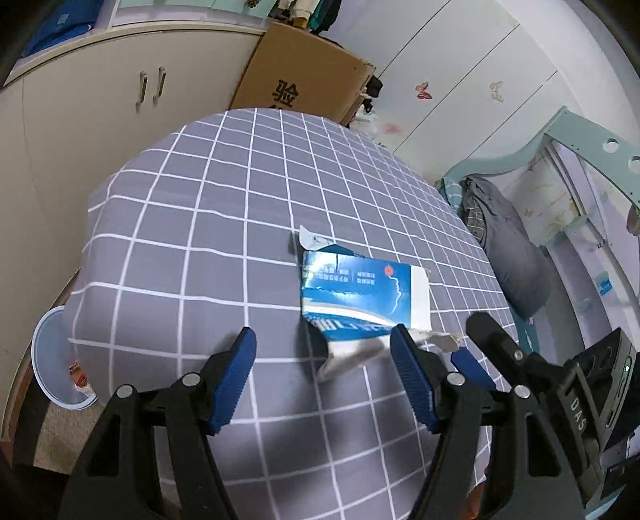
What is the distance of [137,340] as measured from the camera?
0.096m

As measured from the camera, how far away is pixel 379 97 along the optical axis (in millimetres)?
1278

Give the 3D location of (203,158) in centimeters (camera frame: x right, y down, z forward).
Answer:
(-10.6, -9.7, 18.5)

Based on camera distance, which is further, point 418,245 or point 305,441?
point 418,245

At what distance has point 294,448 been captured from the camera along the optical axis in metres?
0.106

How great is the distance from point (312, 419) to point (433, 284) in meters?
0.199

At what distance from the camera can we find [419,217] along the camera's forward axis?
1.104ft

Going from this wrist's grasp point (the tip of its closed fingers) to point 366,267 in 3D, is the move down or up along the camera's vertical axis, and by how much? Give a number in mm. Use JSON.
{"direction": "up", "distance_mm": 35}

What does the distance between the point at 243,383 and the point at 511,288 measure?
151.5cm

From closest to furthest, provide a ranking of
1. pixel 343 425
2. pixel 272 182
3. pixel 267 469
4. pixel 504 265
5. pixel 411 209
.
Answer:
pixel 267 469, pixel 343 425, pixel 272 182, pixel 411 209, pixel 504 265

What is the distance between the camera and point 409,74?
1.108 m

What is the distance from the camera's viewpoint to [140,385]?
0.280 ft

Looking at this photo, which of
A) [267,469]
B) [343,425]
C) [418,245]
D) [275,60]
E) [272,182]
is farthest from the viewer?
[275,60]

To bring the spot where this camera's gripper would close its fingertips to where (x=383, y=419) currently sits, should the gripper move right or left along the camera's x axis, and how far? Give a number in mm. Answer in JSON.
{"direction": "right", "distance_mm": 42}

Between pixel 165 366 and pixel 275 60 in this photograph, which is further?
pixel 275 60

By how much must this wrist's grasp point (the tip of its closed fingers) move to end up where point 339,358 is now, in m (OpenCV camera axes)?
(0.009, 0.014, -0.004)

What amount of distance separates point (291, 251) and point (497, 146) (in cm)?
181.1

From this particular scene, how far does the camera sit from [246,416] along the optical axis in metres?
0.105

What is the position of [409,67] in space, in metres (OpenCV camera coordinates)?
(0.542, -1.238, 1.073)

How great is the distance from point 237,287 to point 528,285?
155.9 cm

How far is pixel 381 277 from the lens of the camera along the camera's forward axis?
0.173 metres

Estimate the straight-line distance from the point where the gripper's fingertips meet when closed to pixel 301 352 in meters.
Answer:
0.023

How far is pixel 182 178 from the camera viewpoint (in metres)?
0.162

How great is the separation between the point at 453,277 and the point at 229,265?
277 millimetres

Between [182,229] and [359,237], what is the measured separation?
0.154m

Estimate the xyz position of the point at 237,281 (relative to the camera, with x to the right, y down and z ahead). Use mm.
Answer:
(-52, 8, 145)

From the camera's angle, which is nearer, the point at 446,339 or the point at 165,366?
the point at 165,366
